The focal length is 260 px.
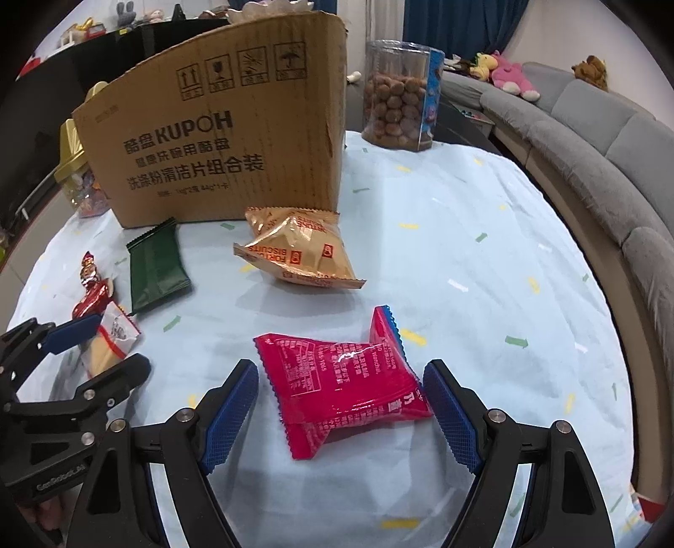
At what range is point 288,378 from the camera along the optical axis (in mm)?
99

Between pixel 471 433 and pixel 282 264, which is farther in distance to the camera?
pixel 282 264

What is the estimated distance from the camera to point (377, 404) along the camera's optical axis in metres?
0.091

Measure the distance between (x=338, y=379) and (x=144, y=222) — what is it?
239mm

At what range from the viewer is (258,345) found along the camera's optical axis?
108 millimetres

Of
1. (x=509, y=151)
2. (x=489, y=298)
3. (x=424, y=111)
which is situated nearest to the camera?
(x=489, y=298)

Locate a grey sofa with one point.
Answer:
(611, 148)

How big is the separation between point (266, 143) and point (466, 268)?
154mm

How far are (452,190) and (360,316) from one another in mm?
169

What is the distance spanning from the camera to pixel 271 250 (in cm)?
12.7

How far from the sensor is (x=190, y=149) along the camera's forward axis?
139mm

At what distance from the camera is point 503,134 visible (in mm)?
1030

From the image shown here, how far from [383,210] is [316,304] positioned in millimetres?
103

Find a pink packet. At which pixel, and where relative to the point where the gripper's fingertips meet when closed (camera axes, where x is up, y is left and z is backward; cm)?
(341, 380), offset (0.3, 0.1, 3.6)

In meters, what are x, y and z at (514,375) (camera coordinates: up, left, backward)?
(-0.047, -0.096, -0.115)

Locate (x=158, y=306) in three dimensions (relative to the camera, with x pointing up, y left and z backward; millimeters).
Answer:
(-11, 125, -146)

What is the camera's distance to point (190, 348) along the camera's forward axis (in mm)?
129

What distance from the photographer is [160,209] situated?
18.3 centimetres

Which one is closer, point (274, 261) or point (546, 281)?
point (274, 261)
